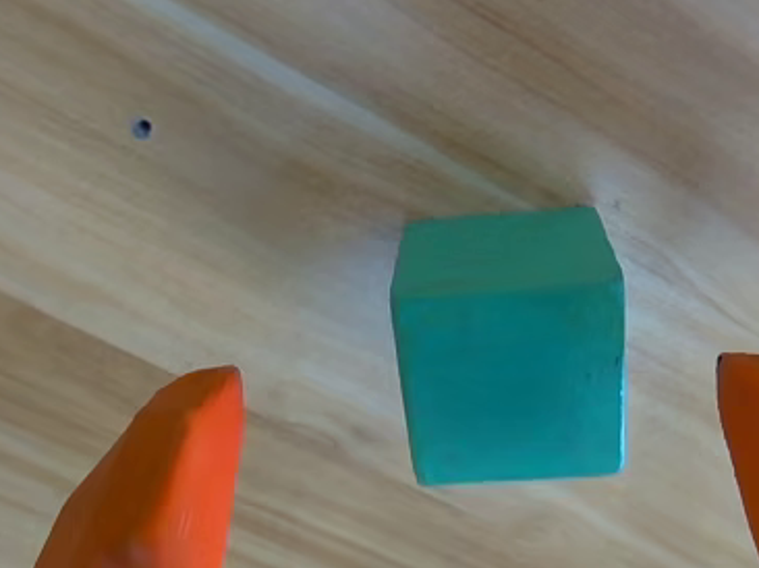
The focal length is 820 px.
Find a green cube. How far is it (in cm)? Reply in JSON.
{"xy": [513, 347], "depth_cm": 14.3}
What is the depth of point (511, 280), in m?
0.14
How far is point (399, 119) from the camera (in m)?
0.17
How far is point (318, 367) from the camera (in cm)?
19.4
